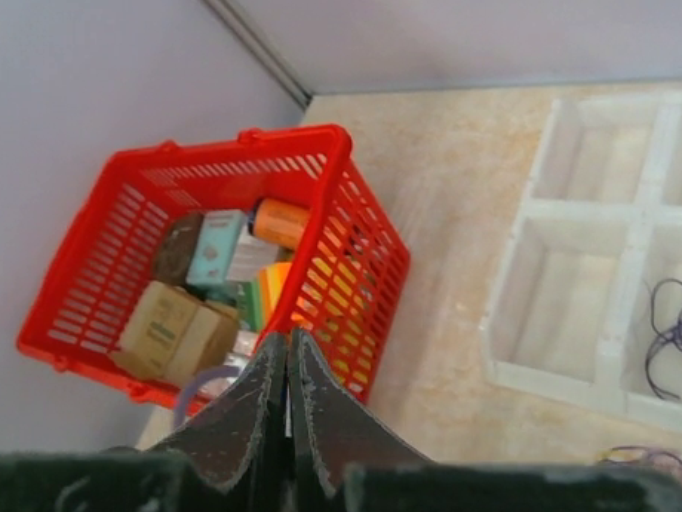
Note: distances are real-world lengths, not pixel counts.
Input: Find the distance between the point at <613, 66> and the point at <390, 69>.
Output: 32.3 centimeters
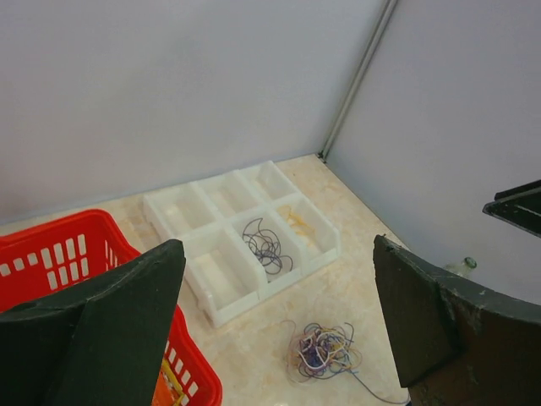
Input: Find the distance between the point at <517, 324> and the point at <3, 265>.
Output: 54.8 centimeters
